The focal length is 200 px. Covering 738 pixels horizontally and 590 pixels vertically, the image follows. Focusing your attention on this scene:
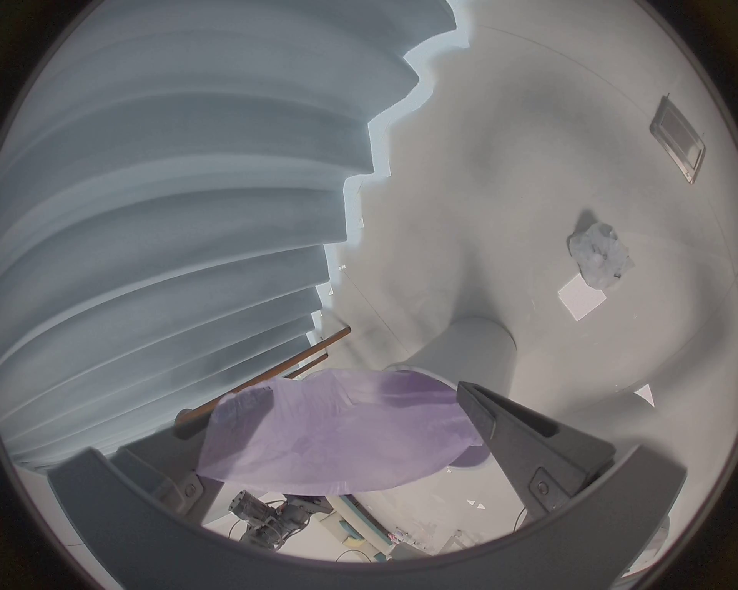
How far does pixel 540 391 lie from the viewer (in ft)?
1.081

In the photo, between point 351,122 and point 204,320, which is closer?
point 351,122

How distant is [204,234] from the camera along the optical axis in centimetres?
31.1

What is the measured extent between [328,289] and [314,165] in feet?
1.689

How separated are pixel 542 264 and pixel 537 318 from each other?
0.106 meters

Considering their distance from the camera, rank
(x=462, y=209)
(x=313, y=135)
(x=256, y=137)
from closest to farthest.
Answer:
(x=256, y=137)
(x=313, y=135)
(x=462, y=209)

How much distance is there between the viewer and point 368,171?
0.433 metres

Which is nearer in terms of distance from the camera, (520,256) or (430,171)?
(520,256)

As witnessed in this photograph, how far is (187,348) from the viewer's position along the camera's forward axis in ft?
1.612

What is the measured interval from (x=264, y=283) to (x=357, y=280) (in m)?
0.291

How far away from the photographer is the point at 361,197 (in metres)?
0.518

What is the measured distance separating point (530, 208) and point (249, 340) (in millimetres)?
979

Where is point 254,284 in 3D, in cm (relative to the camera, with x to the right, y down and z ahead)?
(-32.4, -3.3, 52.0)

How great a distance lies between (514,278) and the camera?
32.4 cm

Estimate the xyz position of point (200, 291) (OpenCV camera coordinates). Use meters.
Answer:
(-0.431, -0.010, 0.415)

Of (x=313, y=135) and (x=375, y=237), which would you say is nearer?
(x=313, y=135)

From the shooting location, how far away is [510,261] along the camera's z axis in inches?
12.61

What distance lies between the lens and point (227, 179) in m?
0.300

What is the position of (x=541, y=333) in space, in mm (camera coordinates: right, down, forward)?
(340, 75, 310)

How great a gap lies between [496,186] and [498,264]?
145 mm

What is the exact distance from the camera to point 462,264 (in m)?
0.393

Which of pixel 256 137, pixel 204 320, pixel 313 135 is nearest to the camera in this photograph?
pixel 256 137

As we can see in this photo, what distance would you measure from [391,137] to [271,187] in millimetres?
300
